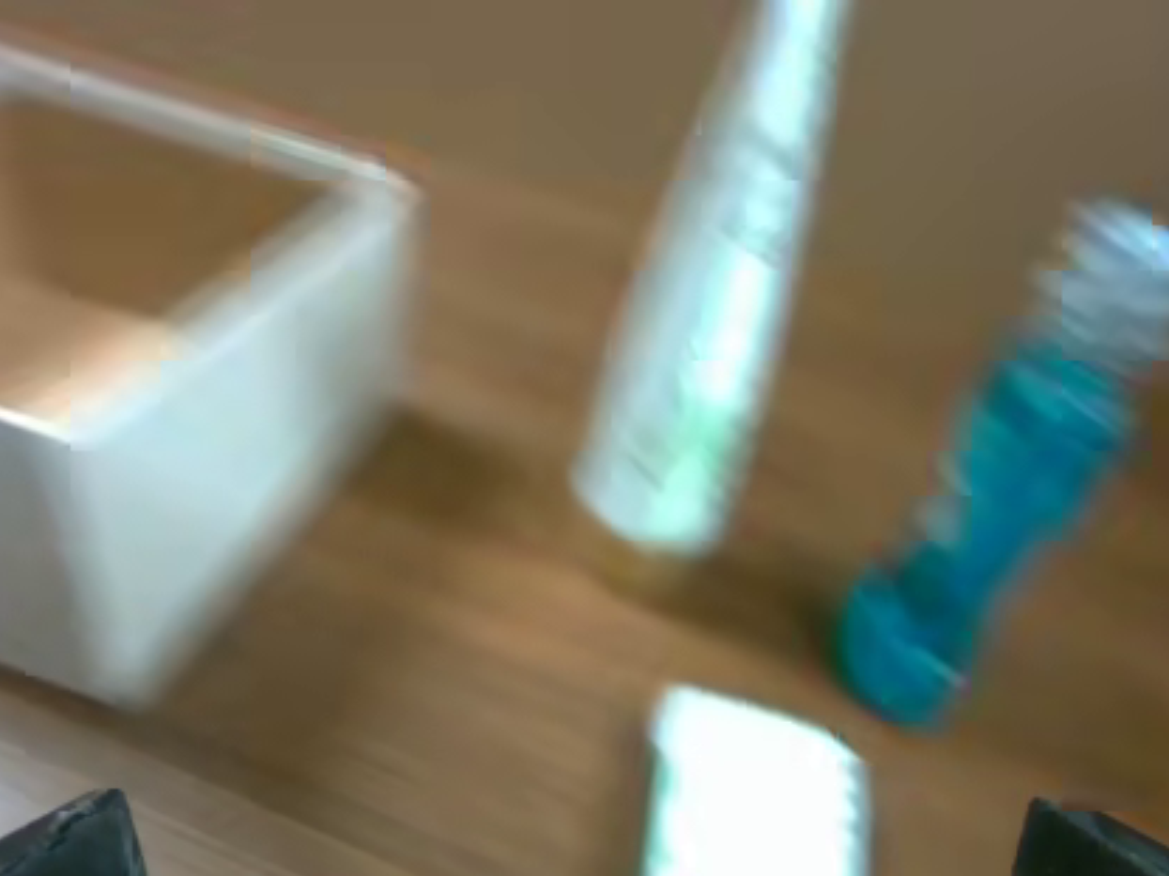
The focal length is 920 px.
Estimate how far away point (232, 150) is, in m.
0.346
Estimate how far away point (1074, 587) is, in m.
0.400
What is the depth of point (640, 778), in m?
0.281
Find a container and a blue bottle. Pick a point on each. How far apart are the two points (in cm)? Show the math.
Container: at (192, 536), depth ≈ 27.0 cm
Blue bottle: at (992, 508), depth ≈ 27.0 cm
Difference across the image ≈ 23.7 cm
Depth difference = 27.0 - 27.0 = 0.0 cm
Distance = sqrt(difference across the image^2 + depth difference^2) = sqrt(23.7^2 + 0.0^2) = 23.7 cm
